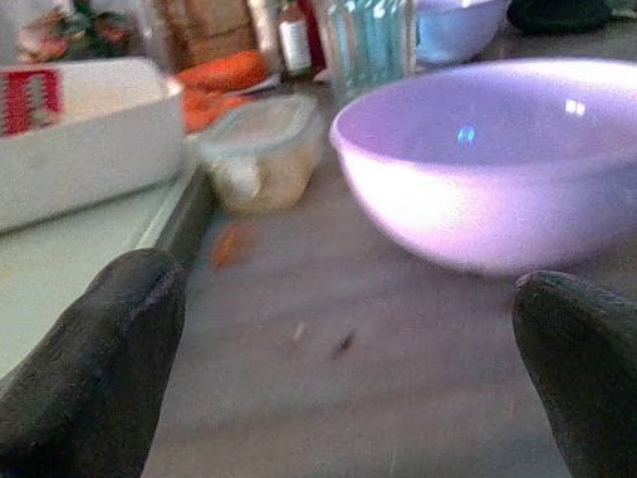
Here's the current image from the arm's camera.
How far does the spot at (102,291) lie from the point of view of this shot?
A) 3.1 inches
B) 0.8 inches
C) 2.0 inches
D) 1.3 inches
A)
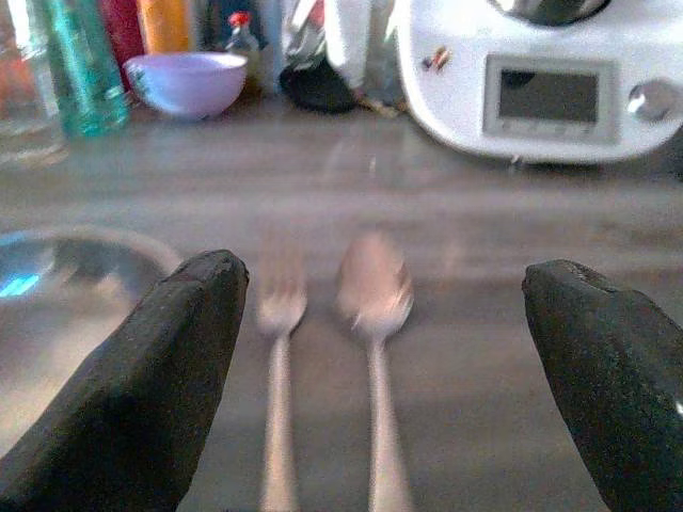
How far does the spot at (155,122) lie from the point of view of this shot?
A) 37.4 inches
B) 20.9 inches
B)
